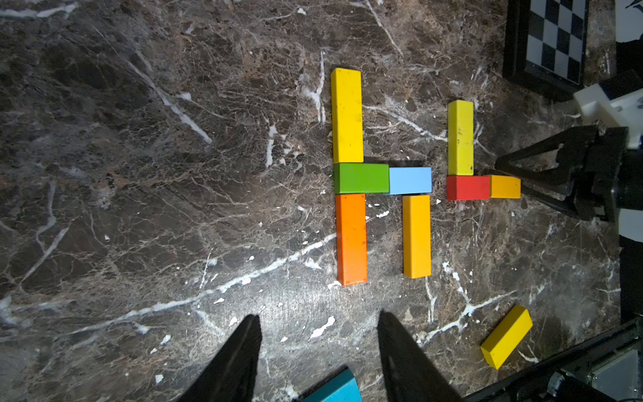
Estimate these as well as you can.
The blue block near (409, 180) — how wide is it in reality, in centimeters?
Approximately 2.9 cm.

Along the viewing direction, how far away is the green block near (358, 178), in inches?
Approximately 9.3 in.

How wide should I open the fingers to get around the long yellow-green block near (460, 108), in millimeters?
Approximately 33 mm.

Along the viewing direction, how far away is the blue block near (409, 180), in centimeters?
Approximately 26.0 cm.

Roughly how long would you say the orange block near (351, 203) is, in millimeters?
Approximately 88 mm.

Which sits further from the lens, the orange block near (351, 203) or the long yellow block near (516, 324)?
The long yellow block.

